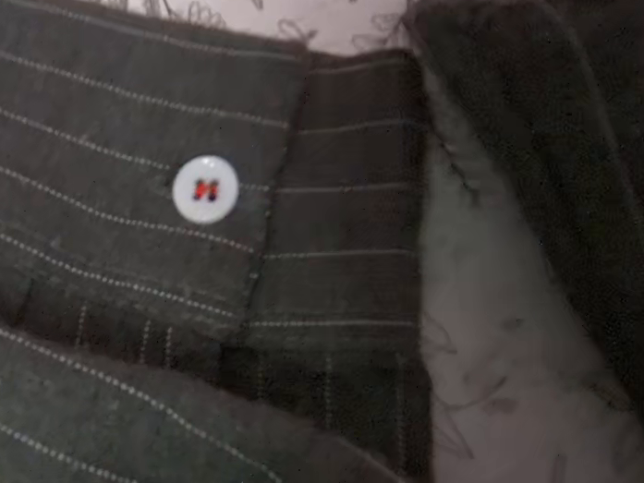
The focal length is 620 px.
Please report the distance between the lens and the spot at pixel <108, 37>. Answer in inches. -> 4.7
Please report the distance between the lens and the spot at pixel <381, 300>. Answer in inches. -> 4.4
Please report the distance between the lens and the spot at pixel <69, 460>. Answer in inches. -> 3.5
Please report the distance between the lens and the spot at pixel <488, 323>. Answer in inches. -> 4.8
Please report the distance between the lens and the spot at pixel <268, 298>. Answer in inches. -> 4.3
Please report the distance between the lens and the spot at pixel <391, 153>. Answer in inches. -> 4.8
